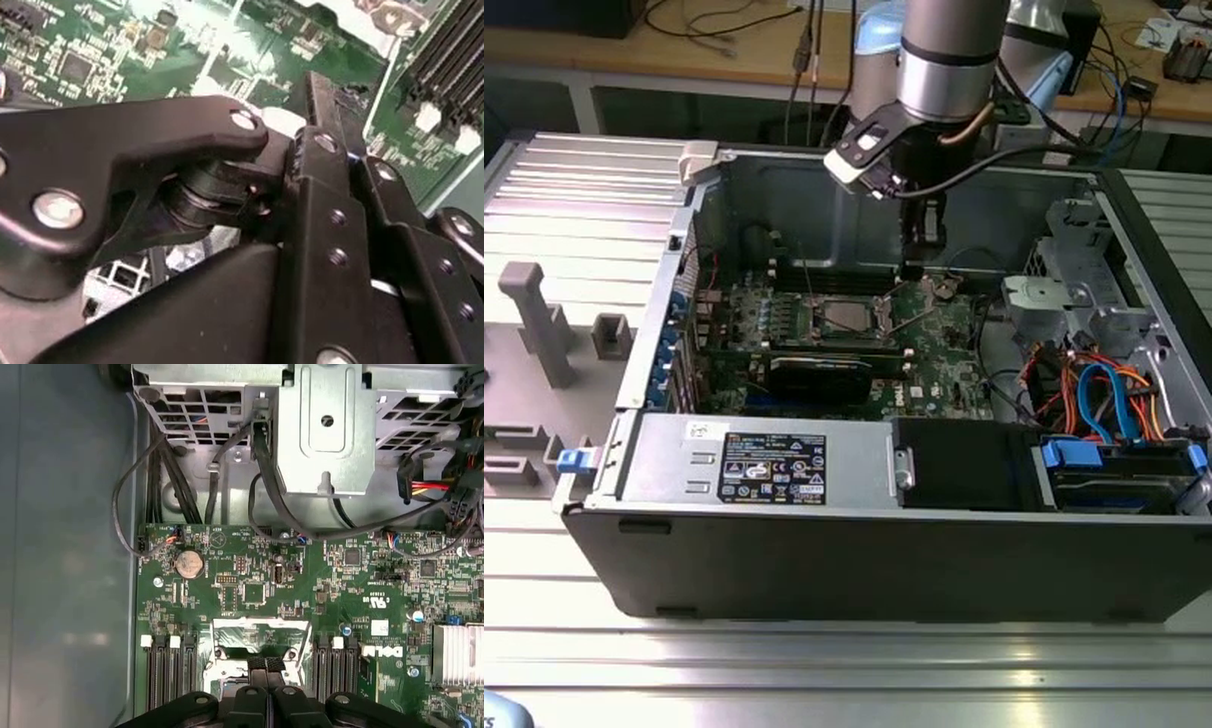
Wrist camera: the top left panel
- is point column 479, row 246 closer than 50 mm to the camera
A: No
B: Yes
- A: No
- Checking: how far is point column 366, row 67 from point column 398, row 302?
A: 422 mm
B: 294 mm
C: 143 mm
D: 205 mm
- C: 143 mm
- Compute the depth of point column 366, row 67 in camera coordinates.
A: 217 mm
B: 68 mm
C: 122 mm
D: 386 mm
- A: 217 mm
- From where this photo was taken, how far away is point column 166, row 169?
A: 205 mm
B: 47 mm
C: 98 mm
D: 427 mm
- C: 98 mm
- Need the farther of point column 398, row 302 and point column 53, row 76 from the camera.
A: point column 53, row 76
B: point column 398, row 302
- A: point column 53, row 76
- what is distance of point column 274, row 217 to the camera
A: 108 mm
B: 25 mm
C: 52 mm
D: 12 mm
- A: 108 mm
